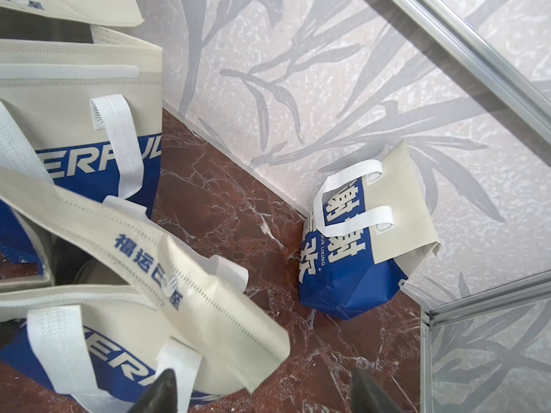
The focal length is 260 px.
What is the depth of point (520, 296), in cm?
54.4
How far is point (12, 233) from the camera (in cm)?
28.0
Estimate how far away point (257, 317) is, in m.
0.15
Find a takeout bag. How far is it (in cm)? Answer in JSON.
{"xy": [369, 235], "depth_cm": 38.0}
